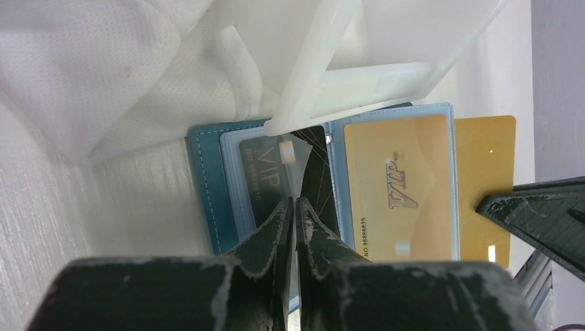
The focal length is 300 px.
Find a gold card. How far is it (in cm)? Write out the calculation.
Pixel: (399, 158)
Edges: (350, 195), (450, 186)
Size in the image = sqrt((450 - 350)^2 + (195 - 186)^2) = 100 px
True size ≈ 5.4 cm
Depth = focal length * true size / size in the image = 300 * 5.4 / 100 = 16.2 cm
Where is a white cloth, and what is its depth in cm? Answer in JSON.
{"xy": [125, 72], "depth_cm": 9.9}
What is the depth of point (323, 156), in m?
0.166
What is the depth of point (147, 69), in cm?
10.2
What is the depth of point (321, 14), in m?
0.089
